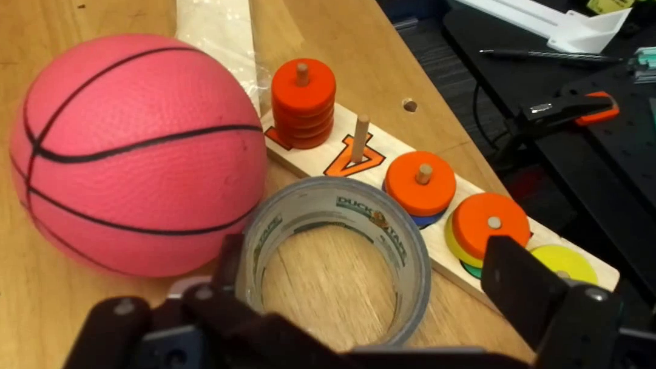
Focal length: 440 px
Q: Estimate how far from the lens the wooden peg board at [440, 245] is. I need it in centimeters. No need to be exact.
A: Maybe 24 centimeters.
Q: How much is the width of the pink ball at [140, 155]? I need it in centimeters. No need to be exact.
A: Best guess: 11 centimeters.
